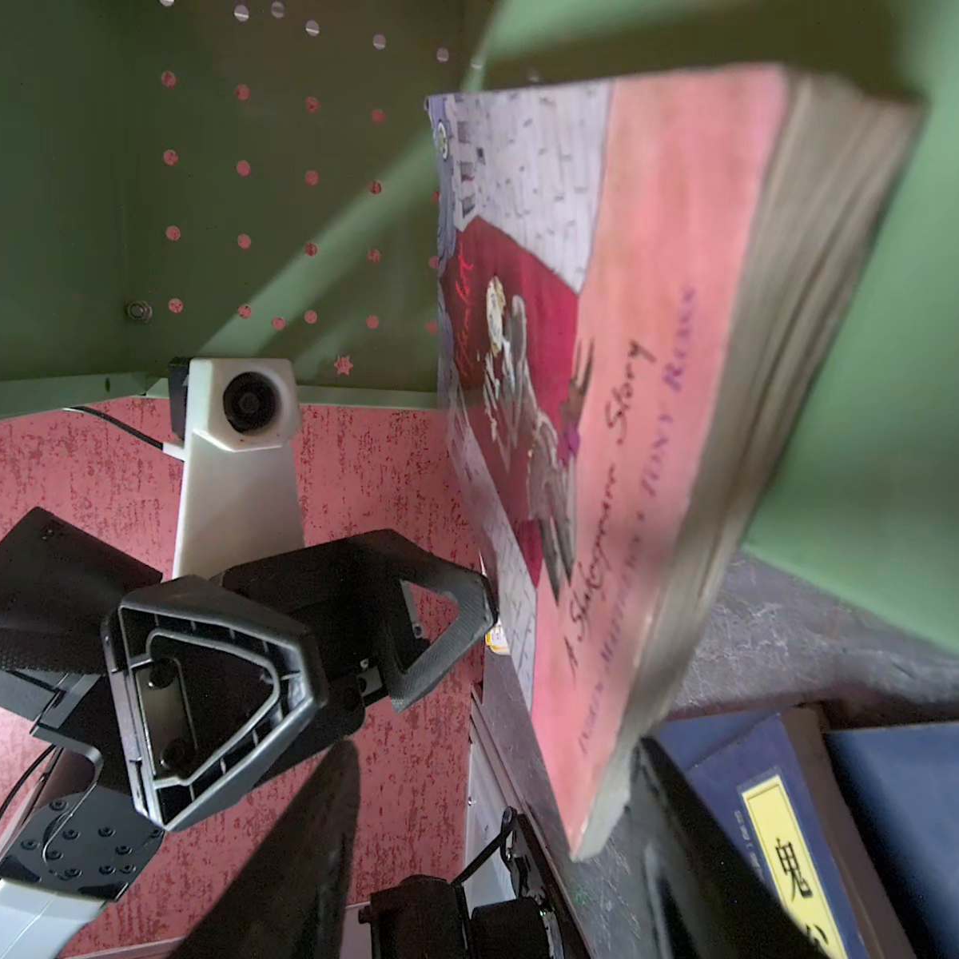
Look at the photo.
The yellow title label seen at column 789, row 864 sits 6.2 inches from the gripper's fingertips.
In the plane normal to the approach direction, the tool must move to align with the blue book seen at column 944, row 784 by 5.1 inches right and 2.2 inches down.
